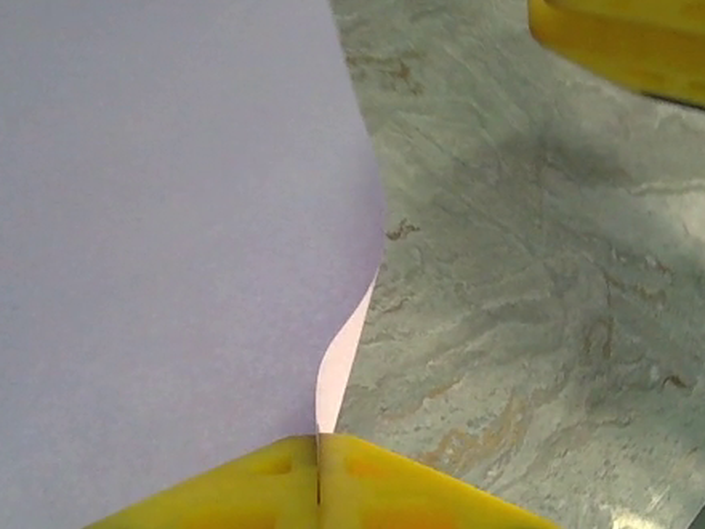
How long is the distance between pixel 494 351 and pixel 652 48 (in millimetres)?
99

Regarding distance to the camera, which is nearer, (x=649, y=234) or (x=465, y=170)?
(x=465, y=170)

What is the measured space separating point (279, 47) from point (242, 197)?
0.145 ft

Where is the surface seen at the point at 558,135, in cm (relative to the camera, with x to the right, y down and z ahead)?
(7.2, -4.5, 22.3)

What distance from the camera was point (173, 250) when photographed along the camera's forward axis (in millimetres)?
149

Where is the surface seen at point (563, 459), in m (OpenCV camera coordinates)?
(0.067, 0.062, 0.209)

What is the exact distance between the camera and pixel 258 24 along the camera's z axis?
6.52 inches

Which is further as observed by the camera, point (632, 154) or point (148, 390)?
point (632, 154)

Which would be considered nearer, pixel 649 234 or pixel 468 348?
pixel 468 348

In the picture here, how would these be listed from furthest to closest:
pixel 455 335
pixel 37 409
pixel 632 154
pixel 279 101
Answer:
pixel 632 154, pixel 455 335, pixel 279 101, pixel 37 409

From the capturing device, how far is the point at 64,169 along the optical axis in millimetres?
137

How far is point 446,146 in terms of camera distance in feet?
0.643

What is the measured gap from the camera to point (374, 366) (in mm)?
175

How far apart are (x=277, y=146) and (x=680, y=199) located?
17.5 cm

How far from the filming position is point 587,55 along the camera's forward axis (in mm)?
140

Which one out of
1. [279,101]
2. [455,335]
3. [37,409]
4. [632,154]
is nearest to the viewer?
[37,409]

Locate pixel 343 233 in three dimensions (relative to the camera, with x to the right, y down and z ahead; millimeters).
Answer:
(-3, -9, 174)

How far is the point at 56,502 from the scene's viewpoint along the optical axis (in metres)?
0.131

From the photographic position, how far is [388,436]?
0.176 metres

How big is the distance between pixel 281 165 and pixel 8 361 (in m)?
0.080

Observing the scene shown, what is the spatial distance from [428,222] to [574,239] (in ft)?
0.206

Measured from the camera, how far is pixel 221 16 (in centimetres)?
16.0

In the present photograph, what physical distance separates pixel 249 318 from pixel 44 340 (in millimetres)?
48
